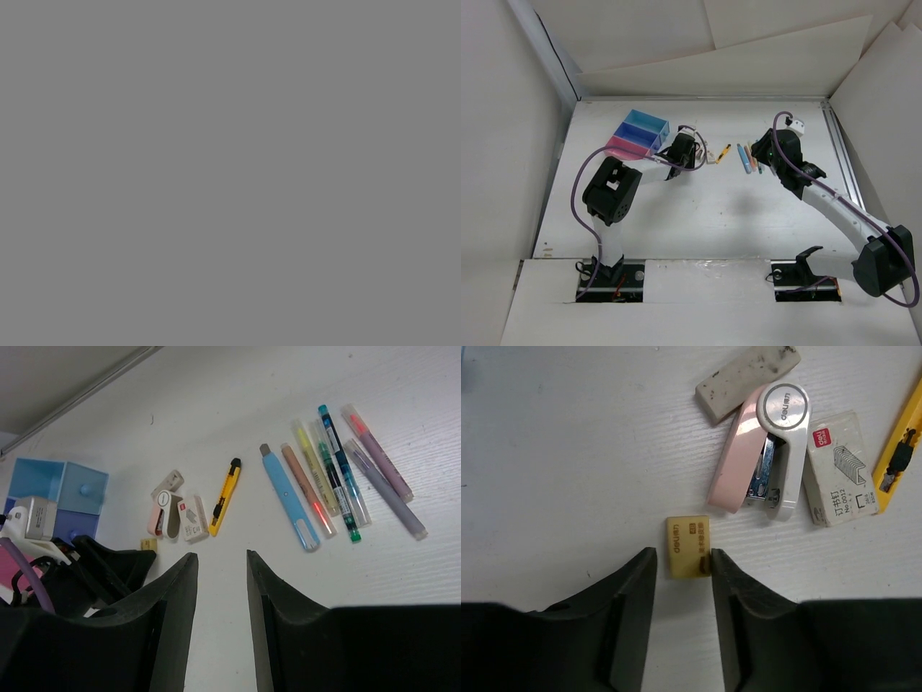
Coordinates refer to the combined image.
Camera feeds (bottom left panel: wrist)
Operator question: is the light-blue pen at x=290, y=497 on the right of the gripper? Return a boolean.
true
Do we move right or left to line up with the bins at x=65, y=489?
left
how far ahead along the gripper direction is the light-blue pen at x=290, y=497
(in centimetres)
14.3
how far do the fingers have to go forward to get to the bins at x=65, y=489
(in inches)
9.2
